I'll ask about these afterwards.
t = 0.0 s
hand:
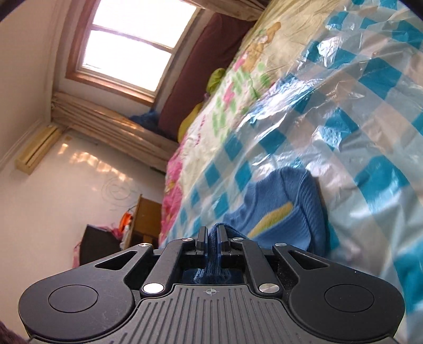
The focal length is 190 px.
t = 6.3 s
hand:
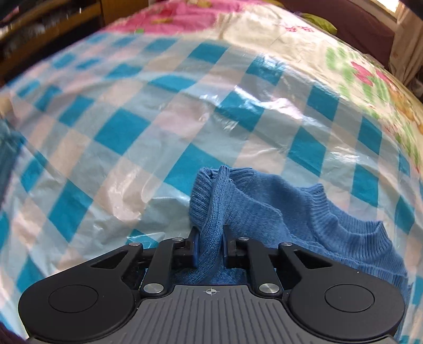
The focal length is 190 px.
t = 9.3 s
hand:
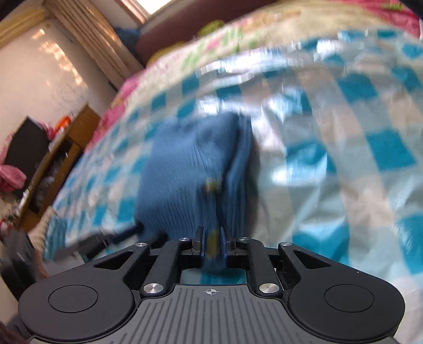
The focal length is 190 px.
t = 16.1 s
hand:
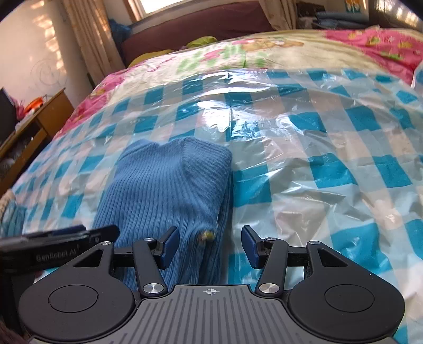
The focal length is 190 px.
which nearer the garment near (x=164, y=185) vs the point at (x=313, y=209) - the point at (x=313, y=209)
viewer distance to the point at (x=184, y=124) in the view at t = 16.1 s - 37.2 centimeters
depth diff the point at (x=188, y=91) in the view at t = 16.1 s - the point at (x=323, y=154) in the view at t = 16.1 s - 22.7 centimeters
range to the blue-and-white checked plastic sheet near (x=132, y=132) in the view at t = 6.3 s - 21.3 centimeters
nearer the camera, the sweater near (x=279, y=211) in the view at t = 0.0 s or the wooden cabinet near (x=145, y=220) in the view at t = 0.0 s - the sweater
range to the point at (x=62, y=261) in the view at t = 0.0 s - 137.0 centimeters
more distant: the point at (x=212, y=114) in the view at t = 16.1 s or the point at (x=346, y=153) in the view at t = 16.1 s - the point at (x=212, y=114) in the view at t = 16.1 s
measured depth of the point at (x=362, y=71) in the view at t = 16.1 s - 36.1 centimeters
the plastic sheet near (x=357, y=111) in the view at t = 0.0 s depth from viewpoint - 20.7 centimeters
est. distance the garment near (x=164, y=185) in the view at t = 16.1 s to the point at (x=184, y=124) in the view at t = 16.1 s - 18.9 centimeters
